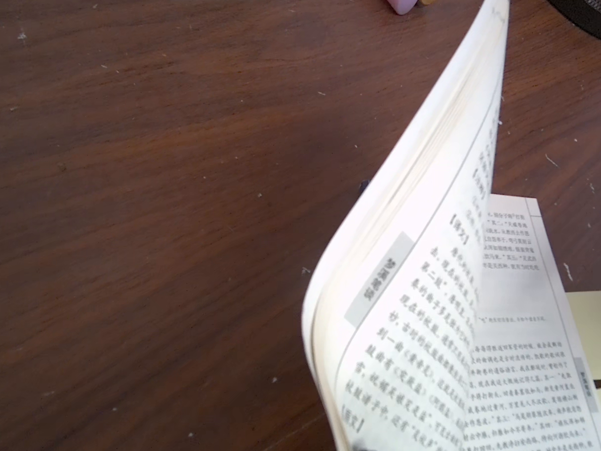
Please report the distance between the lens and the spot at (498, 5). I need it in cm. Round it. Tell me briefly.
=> In camera coordinates, the spot at (498, 5) has a depth of 12cm.
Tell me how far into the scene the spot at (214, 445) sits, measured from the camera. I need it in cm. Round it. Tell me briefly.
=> The z-distance from the camera to the spot at (214, 445) is 14cm.
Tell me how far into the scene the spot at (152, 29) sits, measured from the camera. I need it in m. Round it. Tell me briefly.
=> The z-distance from the camera to the spot at (152, 29) is 0.23m.
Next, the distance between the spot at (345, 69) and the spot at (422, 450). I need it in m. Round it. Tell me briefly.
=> The spot at (345, 69) and the spot at (422, 450) are 0.22m apart.
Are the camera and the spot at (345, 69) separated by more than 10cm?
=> yes
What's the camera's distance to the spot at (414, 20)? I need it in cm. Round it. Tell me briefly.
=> The spot at (414, 20) sits 28cm from the camera.
